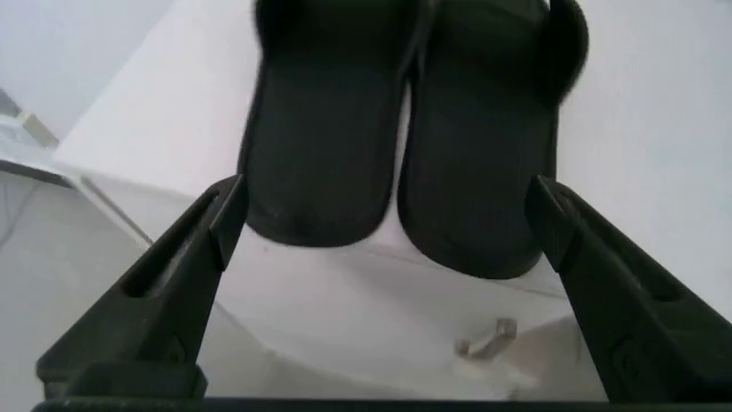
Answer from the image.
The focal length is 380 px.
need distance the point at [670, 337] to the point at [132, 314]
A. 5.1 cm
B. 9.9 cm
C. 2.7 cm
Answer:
B
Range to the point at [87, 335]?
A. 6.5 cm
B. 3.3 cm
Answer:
A
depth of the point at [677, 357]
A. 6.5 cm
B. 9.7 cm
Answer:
A
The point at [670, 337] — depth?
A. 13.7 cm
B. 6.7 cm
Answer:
B
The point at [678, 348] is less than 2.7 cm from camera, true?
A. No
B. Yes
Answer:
A
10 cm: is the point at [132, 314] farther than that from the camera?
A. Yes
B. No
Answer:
B
